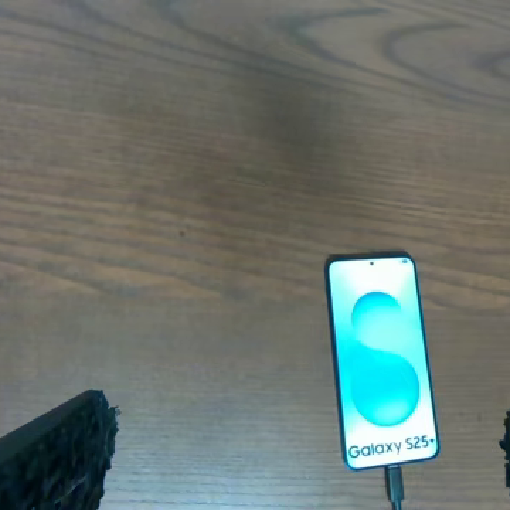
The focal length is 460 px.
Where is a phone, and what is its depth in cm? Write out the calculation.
Pixel: (384, 387)
Edges: (371, 254), (392, 463)
Size in the image = sqrt((392 - 371)^2 + (463 - 254)^2) = 210 px
Real size ≈ 15.8 cm
Depth = focal length * real size / size in the image = 460 * 15.8 / 210 = 34.6 cm
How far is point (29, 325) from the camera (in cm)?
31.1
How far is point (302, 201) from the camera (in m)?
0.376
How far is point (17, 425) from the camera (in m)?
0.297
